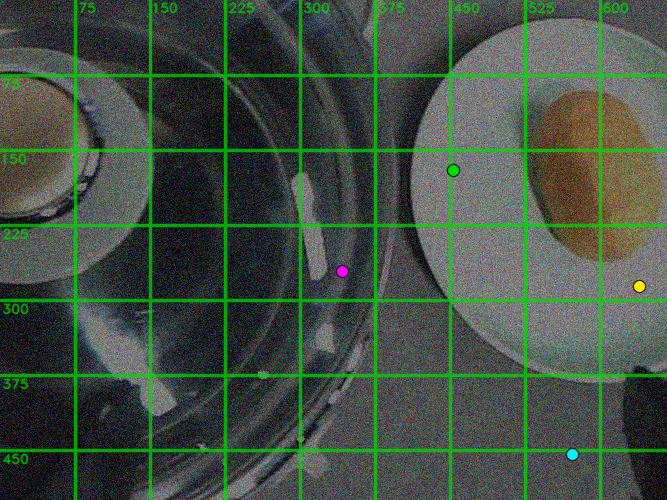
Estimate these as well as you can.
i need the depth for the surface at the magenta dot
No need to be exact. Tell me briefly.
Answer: Close to 322 millimeters.
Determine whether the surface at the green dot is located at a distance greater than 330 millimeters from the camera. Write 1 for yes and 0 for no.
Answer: 1
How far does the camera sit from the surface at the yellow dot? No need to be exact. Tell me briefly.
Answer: Close to 477 millimeters.
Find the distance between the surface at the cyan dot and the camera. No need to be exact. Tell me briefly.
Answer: It's 459 millimeters away.
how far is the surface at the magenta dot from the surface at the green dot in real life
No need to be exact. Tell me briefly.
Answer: About 167 millimeters.
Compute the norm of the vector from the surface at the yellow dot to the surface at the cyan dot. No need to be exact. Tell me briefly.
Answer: Just about 102 millimeters.
